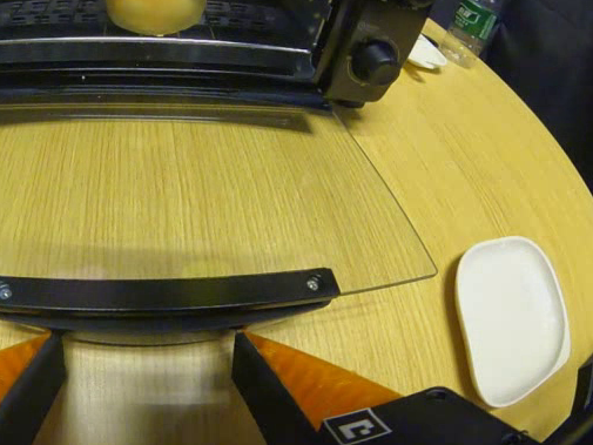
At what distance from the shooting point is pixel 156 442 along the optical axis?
0.115 metres

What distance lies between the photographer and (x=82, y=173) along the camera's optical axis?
6.51 inches

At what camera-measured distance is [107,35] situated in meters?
0.167

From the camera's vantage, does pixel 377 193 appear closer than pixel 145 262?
No

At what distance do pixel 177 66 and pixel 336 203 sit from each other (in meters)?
0.128

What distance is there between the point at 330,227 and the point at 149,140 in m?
0.113

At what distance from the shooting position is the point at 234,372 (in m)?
0.142

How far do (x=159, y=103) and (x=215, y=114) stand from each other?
0.038 meters

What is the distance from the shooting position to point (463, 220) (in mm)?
239

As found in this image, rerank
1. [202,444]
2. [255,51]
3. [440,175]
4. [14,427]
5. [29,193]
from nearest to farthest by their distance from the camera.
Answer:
[14,427] < [202,444] < [29,193] < [255,51] < [440,175]

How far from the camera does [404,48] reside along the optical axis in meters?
0.213

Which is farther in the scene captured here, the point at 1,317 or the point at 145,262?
the point at 145,262

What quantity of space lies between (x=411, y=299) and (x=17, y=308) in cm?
17.8

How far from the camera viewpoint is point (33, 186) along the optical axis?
151 mm

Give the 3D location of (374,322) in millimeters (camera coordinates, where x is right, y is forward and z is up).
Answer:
(40, 175, -54)

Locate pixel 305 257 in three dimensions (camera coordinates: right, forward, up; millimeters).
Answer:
(5, 183, -19)

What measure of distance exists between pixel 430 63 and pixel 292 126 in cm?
23.6

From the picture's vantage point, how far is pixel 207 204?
18.0 centimetres

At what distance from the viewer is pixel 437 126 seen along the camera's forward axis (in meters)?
0.299

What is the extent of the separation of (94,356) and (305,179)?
0.149m

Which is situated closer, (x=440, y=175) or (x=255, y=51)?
(x=255, y=51)

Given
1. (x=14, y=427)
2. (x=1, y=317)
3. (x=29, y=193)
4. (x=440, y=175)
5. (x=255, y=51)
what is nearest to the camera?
(x=14, y=427)

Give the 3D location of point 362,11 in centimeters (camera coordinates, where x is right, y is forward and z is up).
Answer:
(4.9, 18.2, 13.0)
